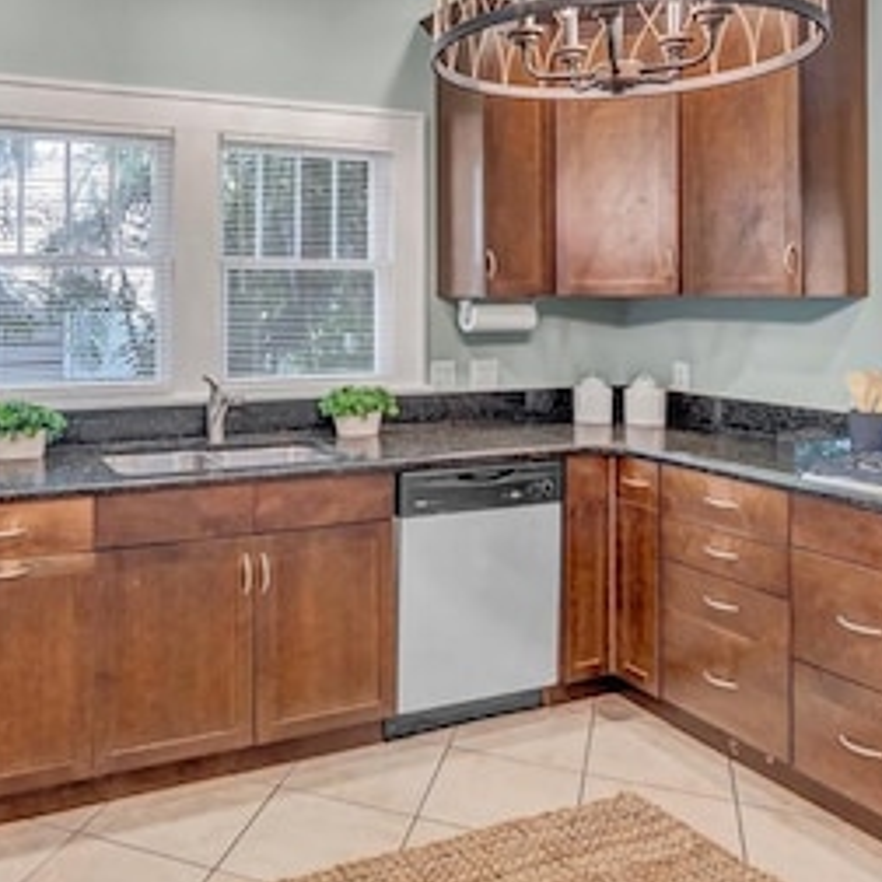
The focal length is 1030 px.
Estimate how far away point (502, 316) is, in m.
4.07
